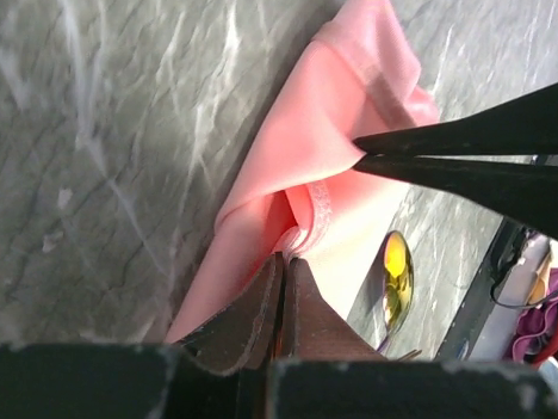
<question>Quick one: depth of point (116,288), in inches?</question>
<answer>5.0 inches</answer>
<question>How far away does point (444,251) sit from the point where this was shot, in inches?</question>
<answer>13.1 inches</answer>
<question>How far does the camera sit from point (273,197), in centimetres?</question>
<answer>13.8 centimetres</answer>
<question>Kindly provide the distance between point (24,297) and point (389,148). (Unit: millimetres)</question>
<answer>101 millimetres</answer>
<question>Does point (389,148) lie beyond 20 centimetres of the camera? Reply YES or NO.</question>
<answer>NO</answer>
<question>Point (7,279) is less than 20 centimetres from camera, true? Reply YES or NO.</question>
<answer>YES</answer>
